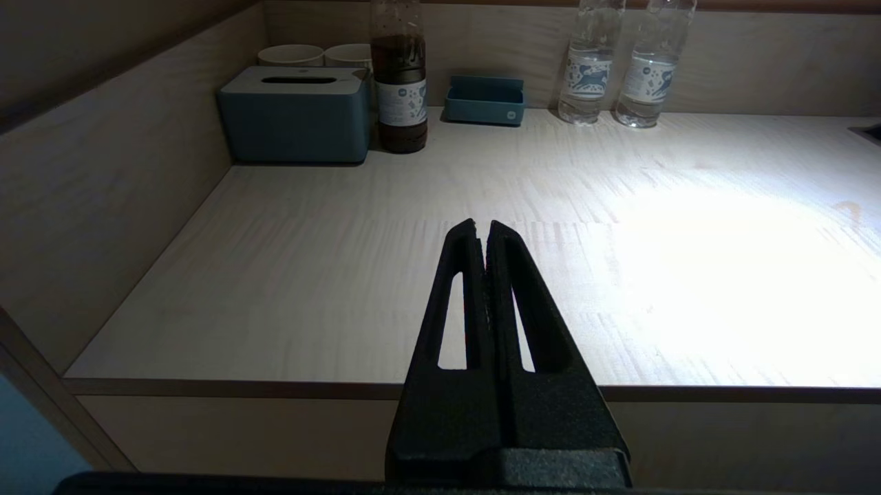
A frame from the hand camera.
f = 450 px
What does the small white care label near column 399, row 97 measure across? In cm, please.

About 5.9 centimeters, judging by the image.

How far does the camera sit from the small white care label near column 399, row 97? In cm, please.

Approximately 54.0 centimeters.

